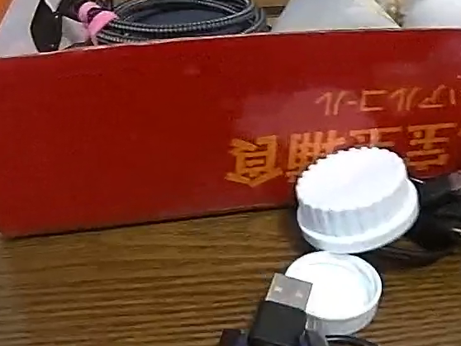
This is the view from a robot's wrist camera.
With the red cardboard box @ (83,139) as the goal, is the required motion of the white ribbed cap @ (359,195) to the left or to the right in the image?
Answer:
left
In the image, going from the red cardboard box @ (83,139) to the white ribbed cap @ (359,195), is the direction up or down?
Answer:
down
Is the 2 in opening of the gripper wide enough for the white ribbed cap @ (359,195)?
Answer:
yes
